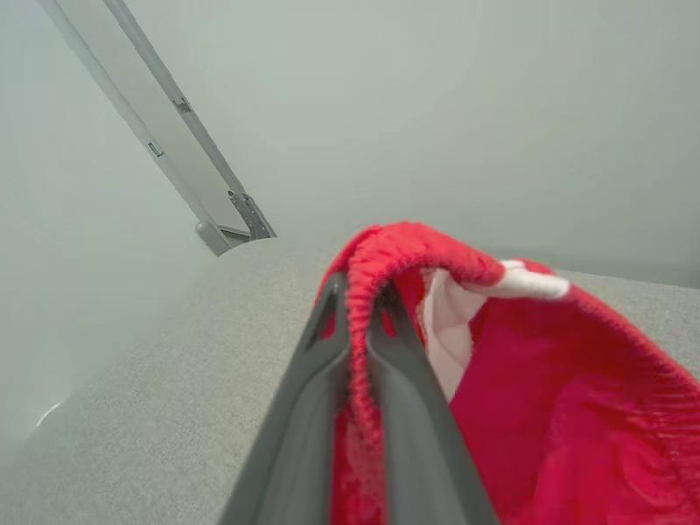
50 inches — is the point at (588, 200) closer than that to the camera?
Yep.
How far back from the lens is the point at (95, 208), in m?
I'd estimate 0.898 meters.
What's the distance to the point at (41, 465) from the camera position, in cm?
I'd estimate 43.5 centimeters.
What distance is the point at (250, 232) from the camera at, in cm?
The point at (250, 232) sits about 111.5 centimeters away.
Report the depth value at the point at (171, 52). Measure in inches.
34.8 inches from the camera.
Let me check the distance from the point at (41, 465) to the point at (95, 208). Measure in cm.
Roughly 60.6 centimeters.
